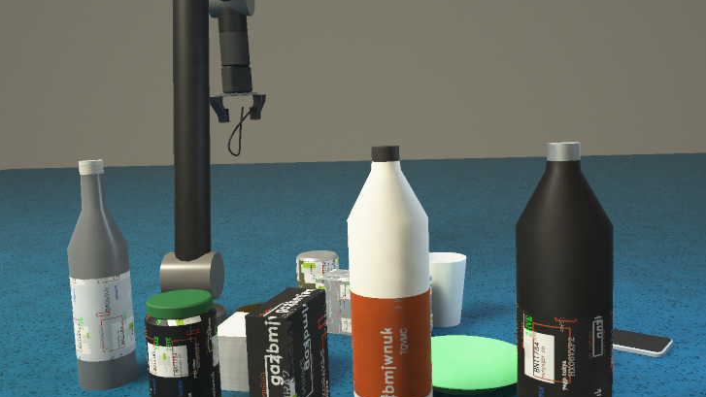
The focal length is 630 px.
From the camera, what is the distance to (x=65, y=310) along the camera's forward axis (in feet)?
3.96

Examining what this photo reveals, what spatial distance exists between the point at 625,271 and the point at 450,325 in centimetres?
52.6

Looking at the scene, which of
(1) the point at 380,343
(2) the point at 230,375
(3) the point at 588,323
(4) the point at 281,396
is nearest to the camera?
(4) the point at 281,396

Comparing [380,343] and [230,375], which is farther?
[230,375]

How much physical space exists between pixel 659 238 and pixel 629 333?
2.722 feet

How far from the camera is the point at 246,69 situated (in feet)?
4.39

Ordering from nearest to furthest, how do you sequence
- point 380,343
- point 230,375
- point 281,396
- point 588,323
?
point 281,396, point 588,323, point 380,343, point 230,375

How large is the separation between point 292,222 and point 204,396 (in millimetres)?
1465

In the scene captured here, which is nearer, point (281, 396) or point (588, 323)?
point (281, 396)

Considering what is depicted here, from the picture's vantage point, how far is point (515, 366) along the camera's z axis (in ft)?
2.74

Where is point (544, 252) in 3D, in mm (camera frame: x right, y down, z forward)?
(173, 49, 580)

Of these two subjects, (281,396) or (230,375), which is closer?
(281,396)

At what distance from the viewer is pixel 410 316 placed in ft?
2.19

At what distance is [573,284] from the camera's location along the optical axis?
1.881ft

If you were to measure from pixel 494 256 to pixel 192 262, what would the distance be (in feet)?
2.60

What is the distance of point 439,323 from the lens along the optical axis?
3.402 ft

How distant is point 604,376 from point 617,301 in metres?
0.60

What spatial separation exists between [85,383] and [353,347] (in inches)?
15.26

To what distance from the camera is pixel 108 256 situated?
81.8 cm

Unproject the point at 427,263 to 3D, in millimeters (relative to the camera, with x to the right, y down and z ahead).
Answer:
(80, 70, 684)

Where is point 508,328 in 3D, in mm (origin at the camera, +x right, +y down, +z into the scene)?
(248, 208, 1019)

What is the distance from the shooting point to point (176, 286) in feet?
3.33

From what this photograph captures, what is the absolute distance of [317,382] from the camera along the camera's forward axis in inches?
22.44
